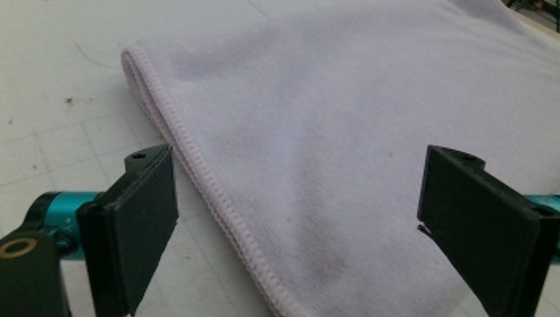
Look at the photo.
Quick one: depth of pixel [454, 287]?
0.147 m or so.

Say which is more distant from the camera: pixel [508, 233] or pixel [16, 205].
Pixel [16, 205] is deeper.

Using depth, how far is pixel [7, 119] from pixel [413, 192]?
It comes to 0.201 m.

Pixel [413, 192] — depth?
Pixel [413, 192] sits about 0.181 m away.

Compute the depth of pixel [7, 119] in camera coordinates.
0.153 m.

What's the straight distance from pixel [508, 233] over to pixel [16, 205]?
About 0.158 m, straight-line.

How much is the distance from pixel [187, 173] to pixel [454, 287]?
My estimate is 0.122 m.

Estimate the distance between the camera and pixel [489, 21].
Depth: 0.358 m.

